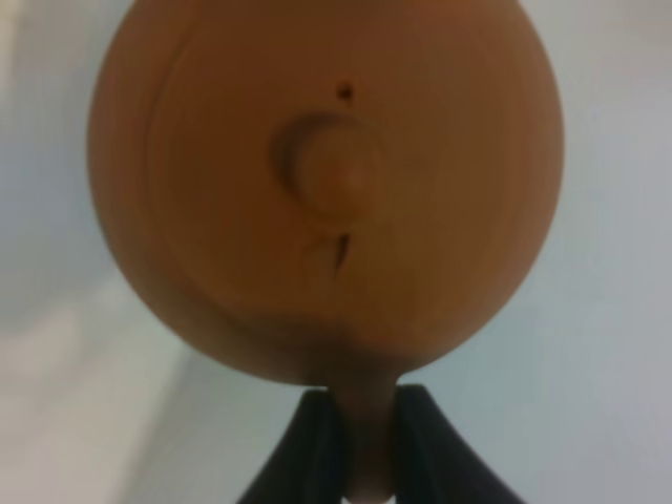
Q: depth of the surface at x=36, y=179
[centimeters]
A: Around 20.7 centimeters.
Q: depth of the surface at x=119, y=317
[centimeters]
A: Around 27.1 centimeters.
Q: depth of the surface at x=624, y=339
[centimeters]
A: Around 30.3 centimeters.
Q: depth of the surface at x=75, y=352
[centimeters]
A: Around 25.9 centimeters.
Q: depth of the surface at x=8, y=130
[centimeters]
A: Around 19.1 centimeters.
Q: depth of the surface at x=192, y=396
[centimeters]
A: Around 33.4 centimeters.
